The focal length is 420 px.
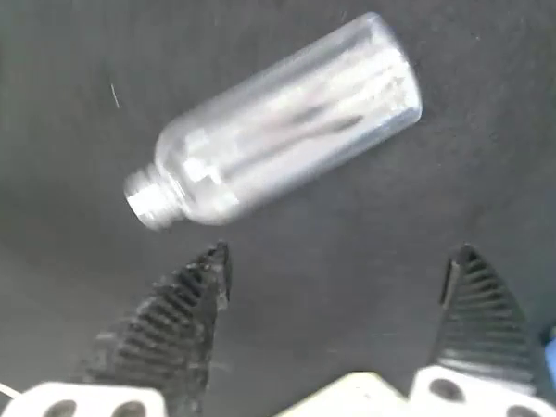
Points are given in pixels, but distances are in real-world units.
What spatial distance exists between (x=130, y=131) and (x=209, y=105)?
34mm

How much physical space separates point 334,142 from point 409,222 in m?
0.059

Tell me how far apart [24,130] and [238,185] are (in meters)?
0.088

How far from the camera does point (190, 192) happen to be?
0.184 metres

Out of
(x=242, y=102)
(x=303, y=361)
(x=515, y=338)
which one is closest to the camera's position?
(x=515, y=338)

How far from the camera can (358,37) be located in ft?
0.539

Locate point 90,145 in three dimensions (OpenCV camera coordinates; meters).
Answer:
(-0.077, -0.026, 0.172)

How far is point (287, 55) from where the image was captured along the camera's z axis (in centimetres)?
16.4

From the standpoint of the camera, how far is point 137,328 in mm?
95

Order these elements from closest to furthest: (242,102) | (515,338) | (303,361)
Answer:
(515,338) → (242,102) → (303,361)

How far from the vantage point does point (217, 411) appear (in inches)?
9.95

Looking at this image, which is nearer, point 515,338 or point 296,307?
point 515,338

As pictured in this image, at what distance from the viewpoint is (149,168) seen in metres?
0.178

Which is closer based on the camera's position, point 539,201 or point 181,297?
point 181,297

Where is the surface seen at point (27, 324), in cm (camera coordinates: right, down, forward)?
(-12.5, 5.8, 20.9)

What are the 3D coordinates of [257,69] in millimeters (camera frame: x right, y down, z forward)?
(-8, -55, 165)

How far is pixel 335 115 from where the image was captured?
0.176 metres

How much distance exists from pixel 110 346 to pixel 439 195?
0.162 m

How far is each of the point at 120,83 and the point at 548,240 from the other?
220 millimetres

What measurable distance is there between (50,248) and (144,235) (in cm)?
4.2

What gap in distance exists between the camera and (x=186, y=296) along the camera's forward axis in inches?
4.24

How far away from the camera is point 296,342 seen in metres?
0.234
